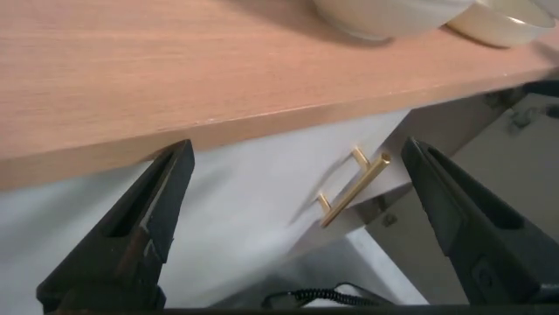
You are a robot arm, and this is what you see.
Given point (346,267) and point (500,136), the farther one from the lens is point (346,267).
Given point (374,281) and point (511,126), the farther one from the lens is point (374,281).
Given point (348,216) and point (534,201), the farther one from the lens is point (348,216).
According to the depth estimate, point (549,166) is 49.2 cm from the camera.
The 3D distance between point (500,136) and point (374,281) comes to 64.4 cm.
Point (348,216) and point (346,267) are 18.6 cm apart.
